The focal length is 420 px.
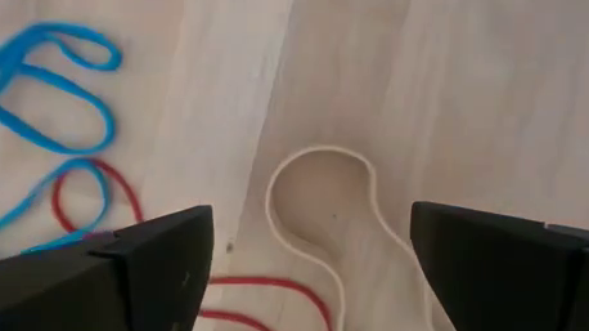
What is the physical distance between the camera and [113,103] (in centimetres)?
18.3

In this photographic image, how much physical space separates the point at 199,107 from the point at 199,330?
0.102 m

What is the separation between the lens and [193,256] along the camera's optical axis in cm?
9.4

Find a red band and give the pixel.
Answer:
[268, 316]

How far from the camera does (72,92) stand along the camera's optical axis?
0.181 m

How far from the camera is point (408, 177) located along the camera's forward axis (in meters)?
0.181

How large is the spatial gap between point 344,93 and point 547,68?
0.083m

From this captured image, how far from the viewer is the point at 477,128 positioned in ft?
0.582

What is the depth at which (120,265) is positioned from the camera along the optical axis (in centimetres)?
6.3

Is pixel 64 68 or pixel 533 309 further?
pixel 64 68

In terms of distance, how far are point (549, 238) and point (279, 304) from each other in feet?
0.449

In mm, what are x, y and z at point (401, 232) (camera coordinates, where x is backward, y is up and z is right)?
(-184, -29, 46)

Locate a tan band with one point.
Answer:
(326, 188)

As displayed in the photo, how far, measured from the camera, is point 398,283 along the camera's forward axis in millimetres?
186

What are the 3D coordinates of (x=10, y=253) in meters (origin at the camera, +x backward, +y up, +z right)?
(-0.192, -0.042, -0.135)

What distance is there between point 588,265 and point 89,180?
0.605 feet

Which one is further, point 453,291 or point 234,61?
point 234,61

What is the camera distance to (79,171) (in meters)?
0.186
